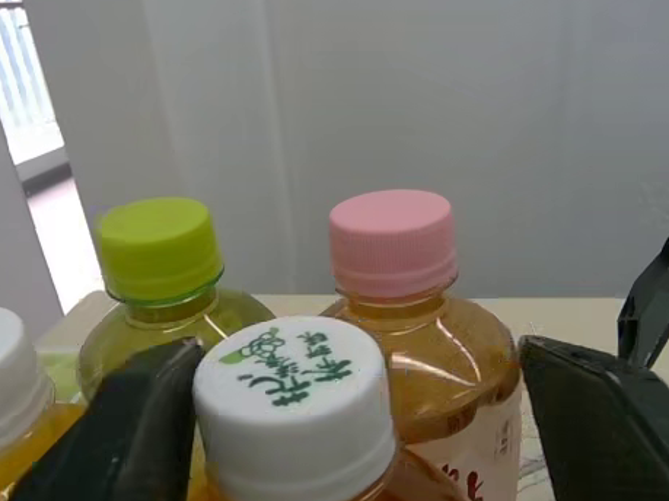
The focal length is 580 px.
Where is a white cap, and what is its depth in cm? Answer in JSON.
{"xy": [290, 409], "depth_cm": 7.8}
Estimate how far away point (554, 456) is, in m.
0.094
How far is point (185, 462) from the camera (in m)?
0.088
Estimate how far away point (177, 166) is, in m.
0.875
